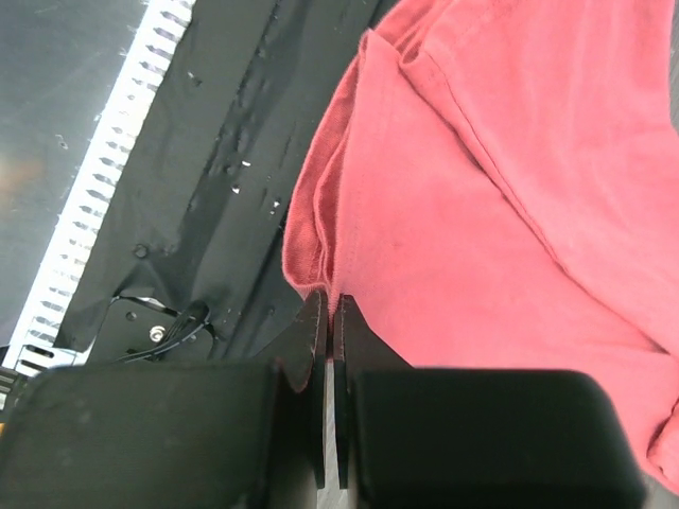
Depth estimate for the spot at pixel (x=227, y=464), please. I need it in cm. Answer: 3.0 cm
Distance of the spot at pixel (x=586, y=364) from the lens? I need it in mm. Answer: 308 mm
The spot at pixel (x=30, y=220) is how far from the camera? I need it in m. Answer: 0.259 m
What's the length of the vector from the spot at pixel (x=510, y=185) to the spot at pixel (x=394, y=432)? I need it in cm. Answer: 23.8 cm
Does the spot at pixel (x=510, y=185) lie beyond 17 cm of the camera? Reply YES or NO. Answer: YES
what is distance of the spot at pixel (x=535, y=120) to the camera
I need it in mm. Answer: 243 mm
